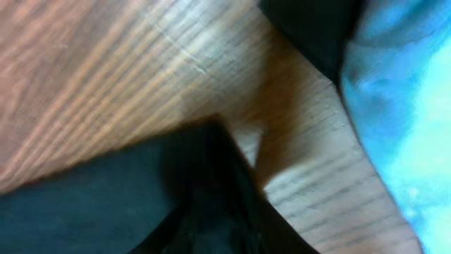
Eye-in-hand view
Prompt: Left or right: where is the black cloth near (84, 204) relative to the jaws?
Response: Left, as far as I can tell.

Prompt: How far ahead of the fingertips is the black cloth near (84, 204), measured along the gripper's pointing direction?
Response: 2.1 cm forward.

